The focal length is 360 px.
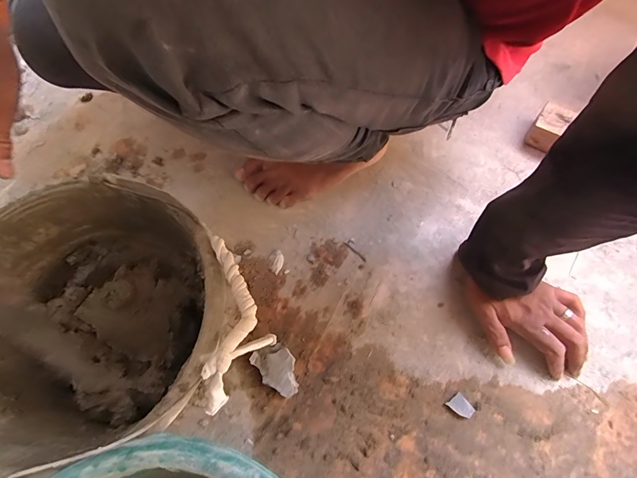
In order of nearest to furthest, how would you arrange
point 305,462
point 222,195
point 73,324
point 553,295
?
point 73,324 → point 305,462 → point 553,295 → point 222,195

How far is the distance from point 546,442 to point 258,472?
332 millimetres

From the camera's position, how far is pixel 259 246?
0.49m

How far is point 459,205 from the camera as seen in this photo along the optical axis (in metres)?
0.51

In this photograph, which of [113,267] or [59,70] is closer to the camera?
[113,267]

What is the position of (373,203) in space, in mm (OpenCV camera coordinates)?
(79, -51, 517)

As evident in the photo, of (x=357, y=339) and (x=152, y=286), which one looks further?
(x=357, y=339)

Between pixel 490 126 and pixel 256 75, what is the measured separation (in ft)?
1.69

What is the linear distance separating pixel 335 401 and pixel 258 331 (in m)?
0.12

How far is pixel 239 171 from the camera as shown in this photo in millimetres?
518

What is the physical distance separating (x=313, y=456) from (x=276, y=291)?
19.0 centimetres

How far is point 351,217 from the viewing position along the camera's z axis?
0.51 metres

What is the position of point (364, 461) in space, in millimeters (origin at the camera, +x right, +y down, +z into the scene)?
(49, 240, 383)

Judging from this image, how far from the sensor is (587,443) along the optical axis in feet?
1.26

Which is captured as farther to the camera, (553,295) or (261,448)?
(553,295)

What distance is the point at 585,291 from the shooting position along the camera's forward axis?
0.46 m

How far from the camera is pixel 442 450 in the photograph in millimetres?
385

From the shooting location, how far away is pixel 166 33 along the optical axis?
0.501 feet

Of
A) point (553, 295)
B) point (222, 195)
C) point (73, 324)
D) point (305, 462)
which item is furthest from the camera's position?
point (222, 195)

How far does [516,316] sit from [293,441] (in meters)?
0.29

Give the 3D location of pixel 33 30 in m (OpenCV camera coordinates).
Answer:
(-0.302, -0.221, 0.378)

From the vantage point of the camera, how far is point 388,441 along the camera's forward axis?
1.286 feet

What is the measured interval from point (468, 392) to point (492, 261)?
153mm
